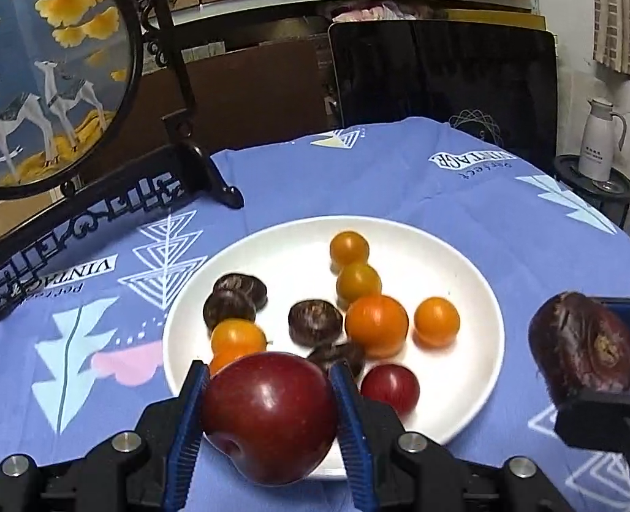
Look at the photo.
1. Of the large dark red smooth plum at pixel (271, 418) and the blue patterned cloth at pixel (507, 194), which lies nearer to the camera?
the large dark red smooth plum
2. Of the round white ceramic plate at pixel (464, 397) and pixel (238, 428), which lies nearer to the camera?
pixel (238, 428)
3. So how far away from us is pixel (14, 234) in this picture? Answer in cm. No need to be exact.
34 cm
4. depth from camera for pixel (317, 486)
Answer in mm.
199 mm
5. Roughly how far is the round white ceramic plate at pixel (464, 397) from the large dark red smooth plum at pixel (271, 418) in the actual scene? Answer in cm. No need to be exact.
18 cm
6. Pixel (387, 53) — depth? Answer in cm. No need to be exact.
105 cm
